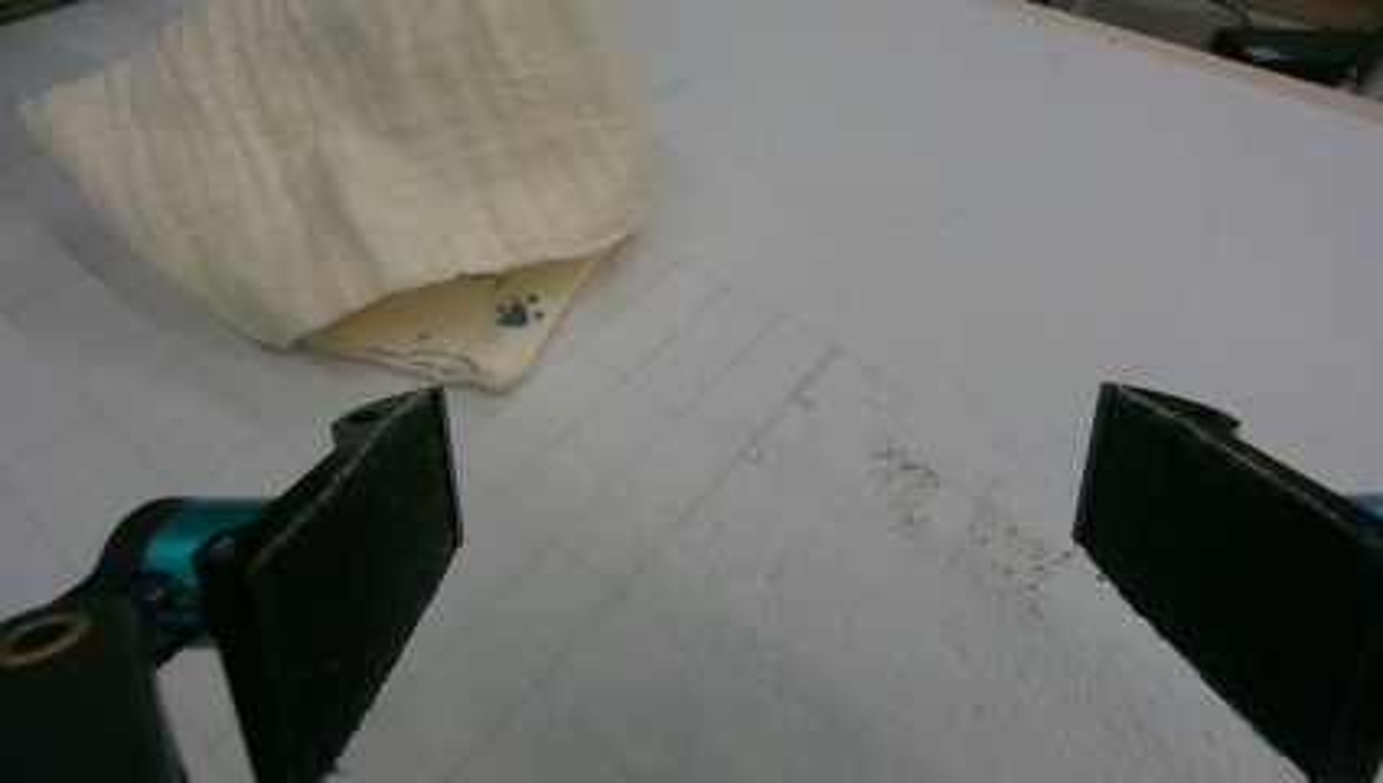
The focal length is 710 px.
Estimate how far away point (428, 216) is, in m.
0.189
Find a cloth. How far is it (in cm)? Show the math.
Location: (357, 148)
Endpoints: (86, 195), (647, 195)
Span in pixels = 647 - 86 = 561 px
Real span ~ 15.1 cm
Distance from the camera = focal length * real span / span in pixels = 710 * 15.1 / 561 = 19.1 cm
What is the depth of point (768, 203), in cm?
24.9
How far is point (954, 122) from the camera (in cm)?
28.7
